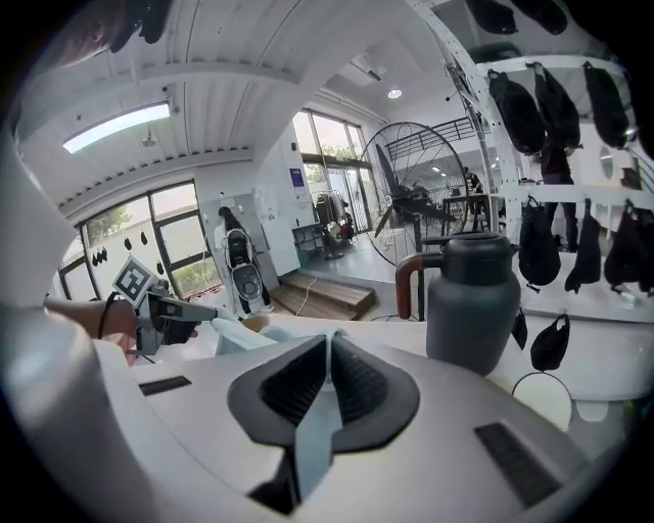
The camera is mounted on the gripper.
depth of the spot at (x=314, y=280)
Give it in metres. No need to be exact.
~2.40 metres

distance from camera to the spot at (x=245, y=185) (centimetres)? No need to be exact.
~267 centimetres

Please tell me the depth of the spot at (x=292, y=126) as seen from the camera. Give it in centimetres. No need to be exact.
~319 centimetres

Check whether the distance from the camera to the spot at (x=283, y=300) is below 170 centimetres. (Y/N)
N

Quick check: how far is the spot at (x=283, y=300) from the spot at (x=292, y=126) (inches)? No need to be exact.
~165 inches

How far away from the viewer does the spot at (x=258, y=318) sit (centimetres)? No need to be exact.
~45 centimetres

